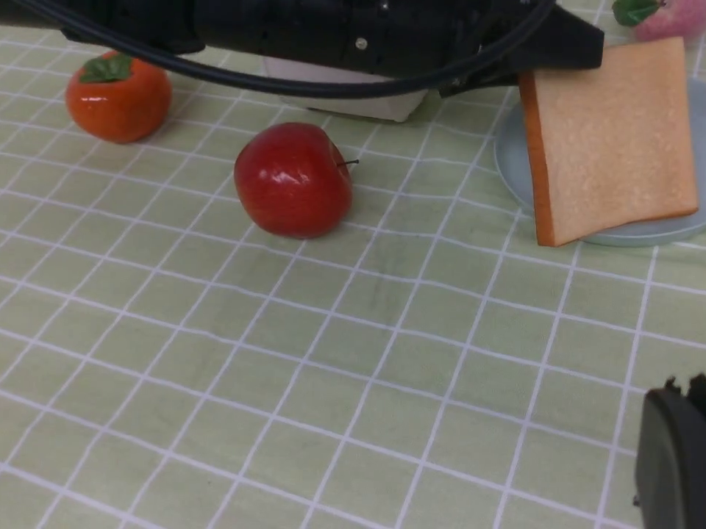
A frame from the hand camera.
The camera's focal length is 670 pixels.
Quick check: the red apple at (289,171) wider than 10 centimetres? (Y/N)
N.
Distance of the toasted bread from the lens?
42.0 centimetres.
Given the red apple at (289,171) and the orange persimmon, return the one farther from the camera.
The orange persimmon.
